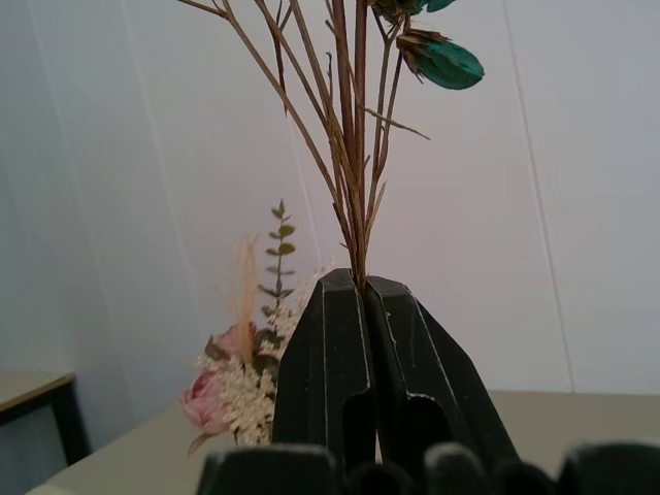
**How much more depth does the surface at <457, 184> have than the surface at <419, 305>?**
524mm

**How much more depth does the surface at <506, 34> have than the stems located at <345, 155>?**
441mm

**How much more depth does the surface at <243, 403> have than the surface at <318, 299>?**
178mm

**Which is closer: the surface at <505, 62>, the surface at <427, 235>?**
the surface at <505, 62>

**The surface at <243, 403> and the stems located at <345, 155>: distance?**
207mm

